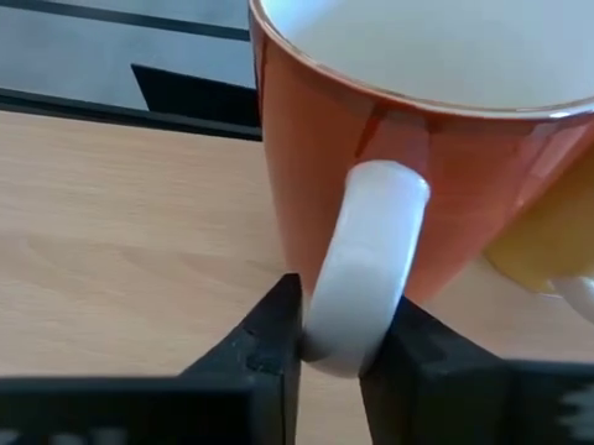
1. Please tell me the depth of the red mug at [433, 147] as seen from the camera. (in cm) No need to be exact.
8 cm
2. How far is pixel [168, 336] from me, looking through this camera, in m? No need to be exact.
0.17 m
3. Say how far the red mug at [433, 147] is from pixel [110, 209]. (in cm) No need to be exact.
16 cm
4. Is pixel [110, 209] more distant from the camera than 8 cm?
yep
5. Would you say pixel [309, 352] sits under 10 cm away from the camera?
yep
